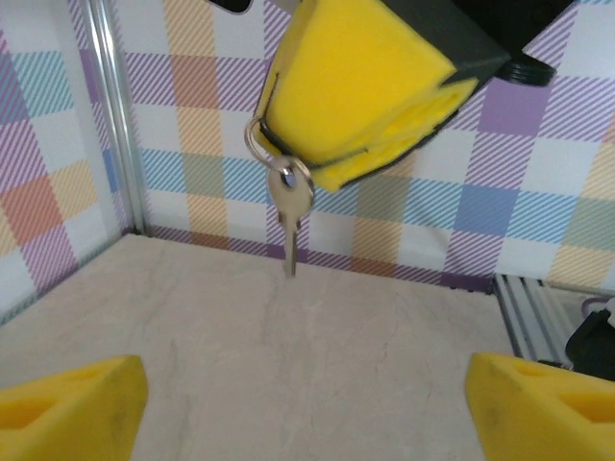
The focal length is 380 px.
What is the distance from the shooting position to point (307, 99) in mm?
79

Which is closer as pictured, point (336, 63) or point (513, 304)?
point (336, 63)

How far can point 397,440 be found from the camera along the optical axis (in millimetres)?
402

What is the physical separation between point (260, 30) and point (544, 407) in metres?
0.653

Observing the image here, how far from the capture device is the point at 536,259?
2.157ft

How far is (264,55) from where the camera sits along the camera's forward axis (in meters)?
0.619

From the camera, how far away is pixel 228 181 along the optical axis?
29.32 inches

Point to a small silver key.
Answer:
(287, 206)

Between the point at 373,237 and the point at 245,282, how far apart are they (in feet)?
0.840

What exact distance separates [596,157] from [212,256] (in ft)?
2.128

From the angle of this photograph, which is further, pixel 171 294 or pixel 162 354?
pixel 171 294

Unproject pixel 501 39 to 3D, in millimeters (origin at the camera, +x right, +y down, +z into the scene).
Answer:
(61, -59, 114)

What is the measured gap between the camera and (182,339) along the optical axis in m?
0.523

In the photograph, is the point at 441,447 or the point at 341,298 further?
the point at 341,298

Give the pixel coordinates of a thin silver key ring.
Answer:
[261,144]

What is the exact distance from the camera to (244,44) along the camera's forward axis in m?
0.619

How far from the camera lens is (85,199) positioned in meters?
0.690

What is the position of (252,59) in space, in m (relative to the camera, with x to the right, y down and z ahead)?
(-0.083, -0.288, 0.627)

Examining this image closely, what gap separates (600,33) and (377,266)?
48.3cm
